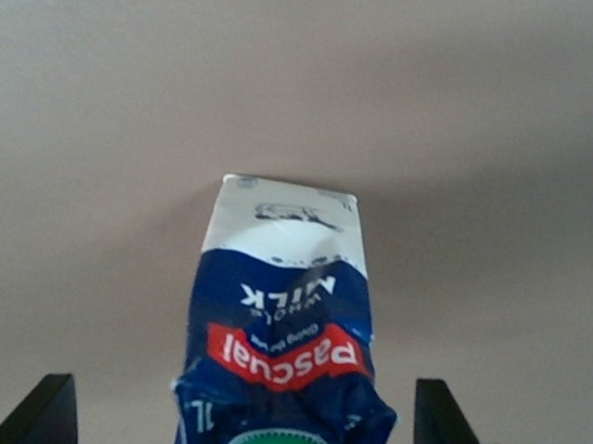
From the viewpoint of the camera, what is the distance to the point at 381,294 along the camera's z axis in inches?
13.70

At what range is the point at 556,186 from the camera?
32.3 centimetres

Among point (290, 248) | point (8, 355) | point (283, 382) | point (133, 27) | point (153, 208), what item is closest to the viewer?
point (283, 382)

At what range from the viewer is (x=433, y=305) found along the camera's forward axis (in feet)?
1.149

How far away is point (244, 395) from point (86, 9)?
8.80 inches

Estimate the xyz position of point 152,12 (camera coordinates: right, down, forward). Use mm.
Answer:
(-75, -108, 289)

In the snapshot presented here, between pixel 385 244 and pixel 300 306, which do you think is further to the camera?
pixel 385 244

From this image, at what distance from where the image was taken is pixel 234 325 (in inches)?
7.21

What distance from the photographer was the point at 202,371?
6.38 inches

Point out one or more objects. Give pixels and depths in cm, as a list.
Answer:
- milk (286,300): 19.9 cm

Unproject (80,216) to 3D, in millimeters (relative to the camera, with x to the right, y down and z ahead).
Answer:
(-125, -4, 330)

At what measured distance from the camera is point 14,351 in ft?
1.194

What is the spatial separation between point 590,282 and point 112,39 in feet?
1.003

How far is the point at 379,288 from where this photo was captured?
0.347 m

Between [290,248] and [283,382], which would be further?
[290,248]

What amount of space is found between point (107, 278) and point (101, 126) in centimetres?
9.3

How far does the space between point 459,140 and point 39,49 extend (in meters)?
0.231

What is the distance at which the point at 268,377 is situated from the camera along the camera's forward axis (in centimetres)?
17.0
